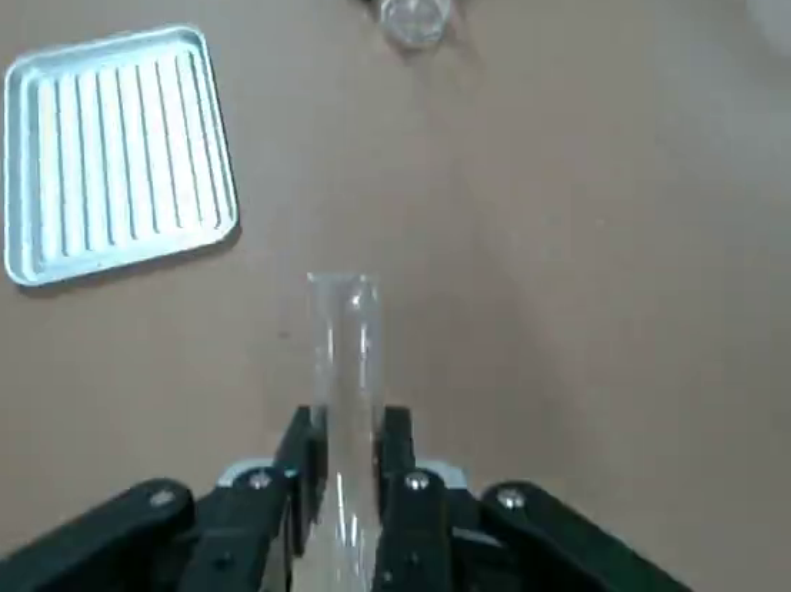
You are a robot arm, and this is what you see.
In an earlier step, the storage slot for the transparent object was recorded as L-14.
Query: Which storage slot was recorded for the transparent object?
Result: The recorded storage slot was L-14.
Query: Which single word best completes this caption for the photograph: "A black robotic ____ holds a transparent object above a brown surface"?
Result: Gripper
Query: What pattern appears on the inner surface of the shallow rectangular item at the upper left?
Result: Parallel straight ridges
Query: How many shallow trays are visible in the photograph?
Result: One
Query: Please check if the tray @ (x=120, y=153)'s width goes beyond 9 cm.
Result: yep
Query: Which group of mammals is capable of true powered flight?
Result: Bats
